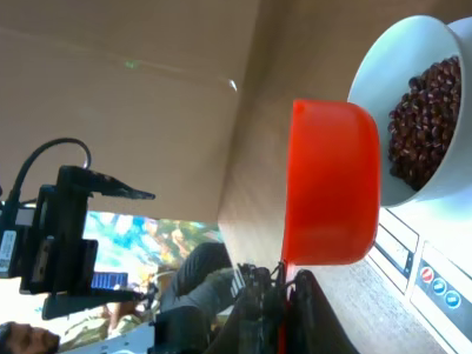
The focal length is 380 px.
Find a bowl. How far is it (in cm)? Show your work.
Pixel: (417, 42)
Edges: (401, 21), (456, 191)
Span in pixels = sqrt((456 - 401)^2 + (191 - 21)^2) = 179 px
True span: about 11.2 cm
Distance from the camera = focal length * true span / span in pixels = 380 * 11.2 / 179 = 23.8 cm
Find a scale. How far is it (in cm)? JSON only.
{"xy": [453, 254], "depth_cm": 25.8}
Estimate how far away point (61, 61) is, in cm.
90.4
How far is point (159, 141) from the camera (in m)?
1.020
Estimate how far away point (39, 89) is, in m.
0.905
